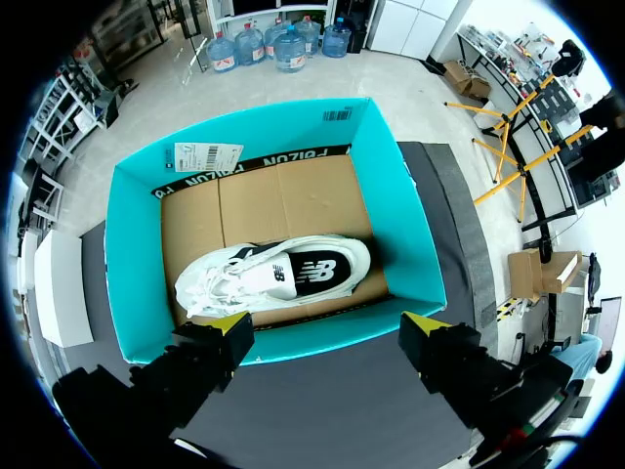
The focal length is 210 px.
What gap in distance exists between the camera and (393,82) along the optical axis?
1.517 meters

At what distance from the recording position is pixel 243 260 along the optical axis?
9.29 inches

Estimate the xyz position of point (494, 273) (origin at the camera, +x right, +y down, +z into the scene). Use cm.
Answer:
(136.7, 26.6, 125.1)

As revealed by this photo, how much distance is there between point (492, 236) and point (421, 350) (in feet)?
5.958

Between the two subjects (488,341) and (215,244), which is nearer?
(215,244)

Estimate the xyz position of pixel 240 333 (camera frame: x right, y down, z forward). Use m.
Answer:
(-0.044, 0.047, 0.089)

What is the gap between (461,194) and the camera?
0.403 m

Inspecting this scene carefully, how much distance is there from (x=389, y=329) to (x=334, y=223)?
0.211m

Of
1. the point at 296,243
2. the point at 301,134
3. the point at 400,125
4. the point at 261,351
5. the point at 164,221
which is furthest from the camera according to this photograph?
the point at 400,125

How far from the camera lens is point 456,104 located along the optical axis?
146.7 centimetres

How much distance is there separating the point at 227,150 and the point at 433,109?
80.64 inches

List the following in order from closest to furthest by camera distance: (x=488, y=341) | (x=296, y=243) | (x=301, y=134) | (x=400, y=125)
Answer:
(x=296, y=243) < (x=301, y=134) < (x=488, y=341) < (x=400, y=125)

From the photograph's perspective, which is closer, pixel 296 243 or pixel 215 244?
pixel 296 243

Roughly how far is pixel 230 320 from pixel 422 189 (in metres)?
0.417

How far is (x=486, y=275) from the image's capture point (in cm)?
37.4

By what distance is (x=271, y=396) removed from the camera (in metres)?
0.278

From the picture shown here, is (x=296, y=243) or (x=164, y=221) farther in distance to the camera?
(x=164, y=221)

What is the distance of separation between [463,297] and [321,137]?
417 millimetres

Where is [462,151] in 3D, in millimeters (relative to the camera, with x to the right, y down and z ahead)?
(1217, -798, 1432)

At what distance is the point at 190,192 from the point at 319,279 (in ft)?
0.959

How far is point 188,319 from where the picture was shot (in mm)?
284

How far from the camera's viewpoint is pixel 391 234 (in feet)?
0.926

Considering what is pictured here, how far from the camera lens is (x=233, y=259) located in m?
0.247
